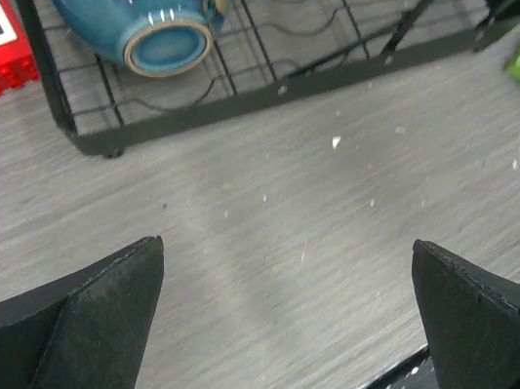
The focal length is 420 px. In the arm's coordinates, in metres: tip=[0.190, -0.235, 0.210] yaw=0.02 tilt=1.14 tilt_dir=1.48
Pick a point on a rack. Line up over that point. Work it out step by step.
Rack: pixel (338, 22)
Where the gripper would land: (229, 279)
Error right in the picture ≈ 0.091 m
Error up in the picture ≈ 0.239 m
Picture right, in the arm's axes = (cos(yaw), sin(yaw)) = (cos(0.02), sin(0.02)) = (1.000, 0.020)
Picture up, in the arm's axes = (-sin(yaw), cos(yaw)) = (-0.020, 1.000)
Move = error right × picture right + error up × picture up = 0.091 × (1.000, 0.020) + 0.239 × (-0.020, 1.000) = (0.086, 0.241) m
Target = tip + move = (0.190, -0.235) + (0.086, 0.241) = (0.276, 0.006) m
Length of the move = √(0.086² + 0.241²) = 0.256 m
Lined up before the move (within 0.02 m)? 0.256 ≥ 0.02, so no
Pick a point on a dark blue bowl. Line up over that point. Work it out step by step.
Dark blue bowl: pixel (148, 22)
Where the gripper would land: (229, 279)
Error right in the picture ≈ -0.065 m
Error up in the picture ≈ 0.143 m
Picture right, in the arm's axes = (cos(yaw), sin(yaw)) = (cos(0.02), sin(0.02)) = (1.000, 0.020)
Picture up, in the arm's axes = (-sin(yaw), cos(yaw)) = (-0.020, 1.000)
Move = error right × picture right + error up × picture up = -0.065 × (1.000, 0.020) + 0.143 × (-0.020, 1.000) = (-0.068, 0.142) m
Target = tip + move = (0.190, -0.235) + (-0.068, 0.142) = (0.122, -0.093) m
Length of the move = √((-0.068)² + 0.142²) = 0.157 m
Lined up before the move (within 0.02 m)? 0.157 ≥ 0.02, so no
